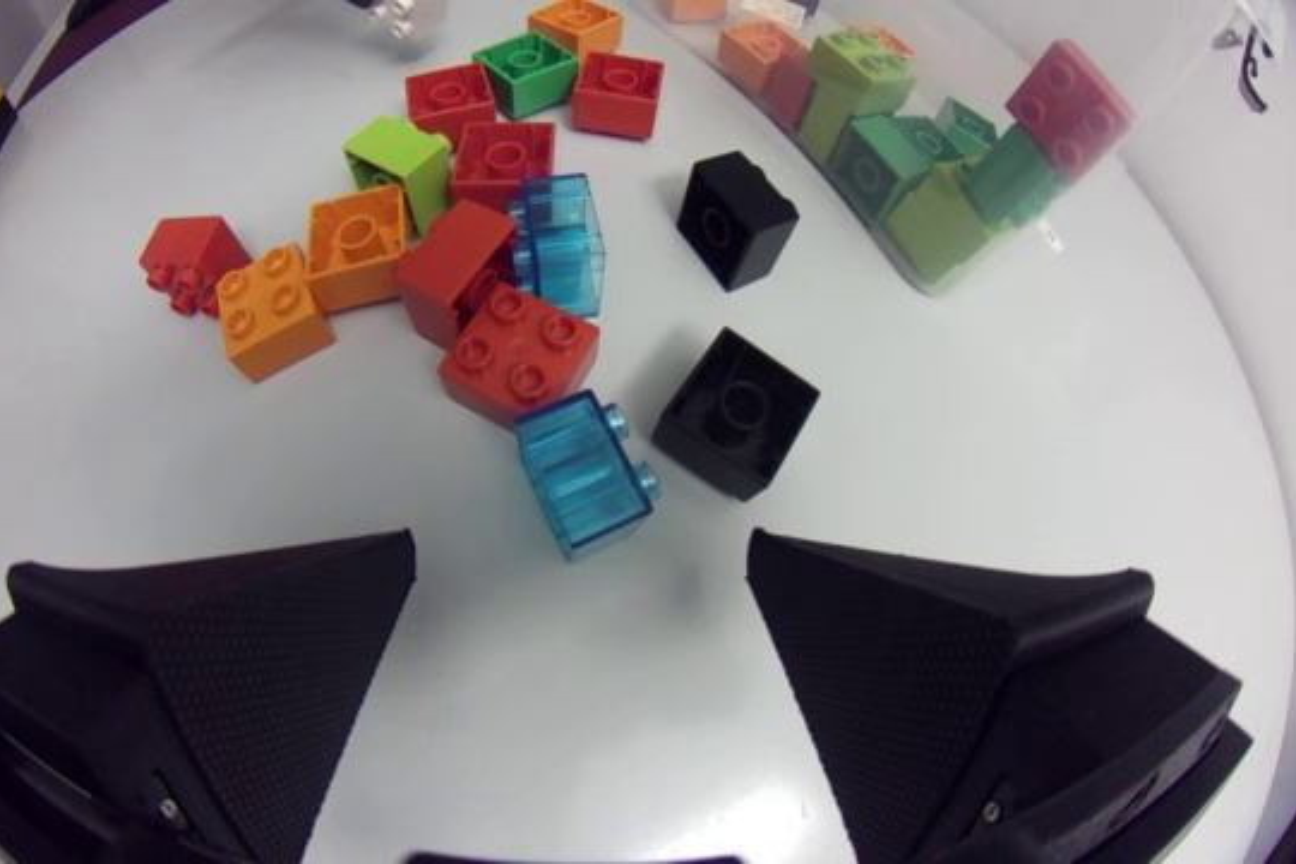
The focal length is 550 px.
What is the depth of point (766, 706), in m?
0.12
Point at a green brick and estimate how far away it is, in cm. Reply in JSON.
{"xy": [531, 68], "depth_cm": 18.6}
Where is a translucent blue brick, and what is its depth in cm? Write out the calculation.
Location: (596, 493)
Endpoints: (553, 403), (620, 538)
Span in the image = sqrt((620 - 553)^2 + (538 - 403)^2) = 151 px
Actual span: about 3.4 cm
Depth = focal length * actual span / span in the image = 550 * 3.4 / 151 = 12.4 cm
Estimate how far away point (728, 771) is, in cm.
11.8
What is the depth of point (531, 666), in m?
0.13
